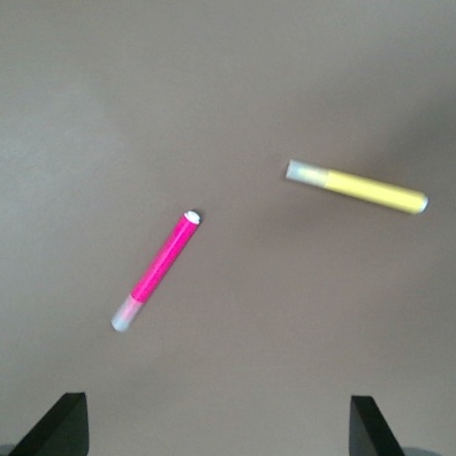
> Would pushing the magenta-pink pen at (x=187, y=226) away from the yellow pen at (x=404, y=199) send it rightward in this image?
no
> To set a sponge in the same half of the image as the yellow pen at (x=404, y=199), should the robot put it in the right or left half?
right
